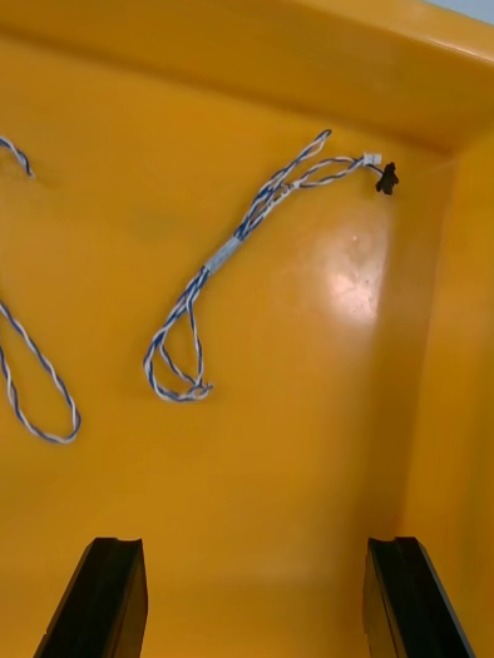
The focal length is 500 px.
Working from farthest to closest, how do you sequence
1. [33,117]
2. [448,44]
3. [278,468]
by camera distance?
[278,468]
[33,117]
[448,44]

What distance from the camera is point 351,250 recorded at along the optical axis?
0.233 metres

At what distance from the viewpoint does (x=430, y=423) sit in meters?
0.236

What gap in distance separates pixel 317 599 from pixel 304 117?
22.7cm

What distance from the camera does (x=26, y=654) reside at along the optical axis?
0.206m

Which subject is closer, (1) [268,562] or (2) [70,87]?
(2) [70,87]

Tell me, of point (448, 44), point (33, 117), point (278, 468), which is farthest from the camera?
point (278, 468)

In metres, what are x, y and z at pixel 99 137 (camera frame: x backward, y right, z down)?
(-0.205, -0.062, -0.080)

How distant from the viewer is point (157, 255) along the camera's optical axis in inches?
8.35

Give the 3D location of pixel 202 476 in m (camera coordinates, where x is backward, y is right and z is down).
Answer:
(-0.220, -0.019, 0.065)

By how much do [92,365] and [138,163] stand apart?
0.087 m

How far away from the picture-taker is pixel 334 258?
0.759ft

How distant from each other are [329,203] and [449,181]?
66 mm

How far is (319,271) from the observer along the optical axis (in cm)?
23.0

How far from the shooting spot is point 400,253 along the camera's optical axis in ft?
0.786

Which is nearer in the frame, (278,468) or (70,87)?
(70,87)

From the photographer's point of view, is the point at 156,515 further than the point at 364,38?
Yes

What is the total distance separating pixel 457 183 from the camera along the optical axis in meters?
0.239

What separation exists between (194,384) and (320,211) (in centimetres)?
9.8

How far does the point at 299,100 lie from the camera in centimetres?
21.7

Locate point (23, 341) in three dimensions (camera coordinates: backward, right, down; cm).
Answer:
(-20.0, -9.0, 0.5)

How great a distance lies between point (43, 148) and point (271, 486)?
0.176 meters

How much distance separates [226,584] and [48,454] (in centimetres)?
9.8
